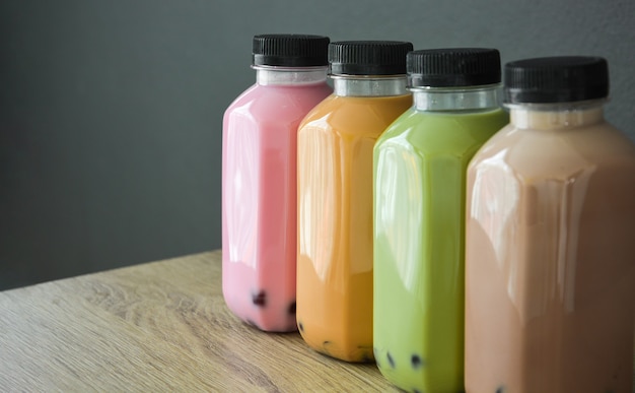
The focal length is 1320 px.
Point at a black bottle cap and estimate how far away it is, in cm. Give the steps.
Pixel: (556, 79)
Edge pixels: (505, 82), (608, 76)
Size in pixels = √((608 - 505)² + (82 - 76)²) = 103 px
True size ≈ 4.2 cm
Distance = focal length × true size / size in pixels = 1320 × 4.2 / 103 = 53.8 cm
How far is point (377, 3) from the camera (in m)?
0.894
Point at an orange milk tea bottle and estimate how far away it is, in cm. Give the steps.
Pixel: (345, 196)
Edge pixels: (324, 351), (360, 44)
Size in pixels = √((360 - 324)² + (351 - 44)²) = 309 px
True size ≈ 15.2 cm
Distance = focal length × true size / size in pixels = 1320 × 15.2 / 309 = 64.9 cm
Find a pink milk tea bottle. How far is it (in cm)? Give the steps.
Pixel: (267, 177)
Edge pixels: (251, 323), (283, 35)
Size in pixels = √((283 - 251)² + (323 - 35)²) = 290 px
True size ≈ 15.3 cm
Distance = focal length × true size / size in pixels = 1320 × 15.3 / 290 = 69.6 cm
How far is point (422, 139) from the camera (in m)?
0.589
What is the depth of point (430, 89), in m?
0.595
